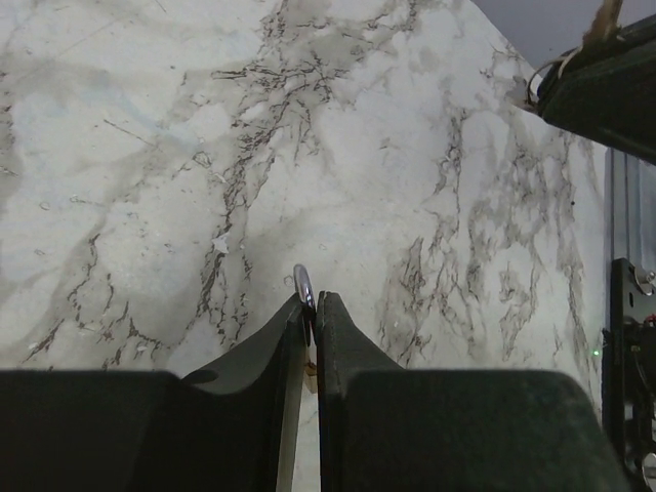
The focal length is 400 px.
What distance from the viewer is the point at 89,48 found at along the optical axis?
7.11 inches

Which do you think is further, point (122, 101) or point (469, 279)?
point (469, 279)

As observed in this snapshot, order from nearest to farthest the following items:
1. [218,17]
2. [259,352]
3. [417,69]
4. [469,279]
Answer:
[259,352]
[218,17]
[469,279]
[417,69]

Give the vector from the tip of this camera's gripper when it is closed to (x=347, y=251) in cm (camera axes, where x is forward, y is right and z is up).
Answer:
(7.5, 1.6, 1.8)

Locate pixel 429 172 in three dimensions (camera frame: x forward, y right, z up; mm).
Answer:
(283, 69, 56)

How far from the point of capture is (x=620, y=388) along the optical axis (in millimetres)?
320

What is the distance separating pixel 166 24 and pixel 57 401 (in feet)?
0.742

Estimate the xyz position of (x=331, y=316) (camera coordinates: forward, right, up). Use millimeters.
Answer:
(114, 0, -18)

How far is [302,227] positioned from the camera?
0.699ft

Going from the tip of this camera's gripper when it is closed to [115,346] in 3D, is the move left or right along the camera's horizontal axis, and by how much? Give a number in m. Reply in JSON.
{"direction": "left", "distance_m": 0.075}

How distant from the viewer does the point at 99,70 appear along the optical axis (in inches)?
7.10

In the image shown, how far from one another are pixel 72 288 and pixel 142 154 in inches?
2.60

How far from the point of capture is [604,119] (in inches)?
3.96

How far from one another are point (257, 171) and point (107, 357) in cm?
11.0

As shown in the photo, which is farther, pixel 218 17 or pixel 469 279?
pixel 469 279

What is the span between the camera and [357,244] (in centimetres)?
22.9

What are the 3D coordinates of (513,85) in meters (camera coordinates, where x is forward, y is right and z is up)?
(0.393, 0.179, 0.164)

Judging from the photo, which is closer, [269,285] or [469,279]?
[269,285]

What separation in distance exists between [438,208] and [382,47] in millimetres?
129

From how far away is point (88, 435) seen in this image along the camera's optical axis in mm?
30

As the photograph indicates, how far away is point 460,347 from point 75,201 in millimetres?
218

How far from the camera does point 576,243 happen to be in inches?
14.42

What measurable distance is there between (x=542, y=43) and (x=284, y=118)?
0.374 m

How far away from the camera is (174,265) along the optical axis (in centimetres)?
17.2

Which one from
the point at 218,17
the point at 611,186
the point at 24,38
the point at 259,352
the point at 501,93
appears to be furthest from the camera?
the point at 611,186

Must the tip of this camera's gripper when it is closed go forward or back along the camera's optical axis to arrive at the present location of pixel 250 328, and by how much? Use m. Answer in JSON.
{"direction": "forward", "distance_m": 0.033}

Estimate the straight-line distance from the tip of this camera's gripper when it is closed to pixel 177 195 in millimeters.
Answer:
84
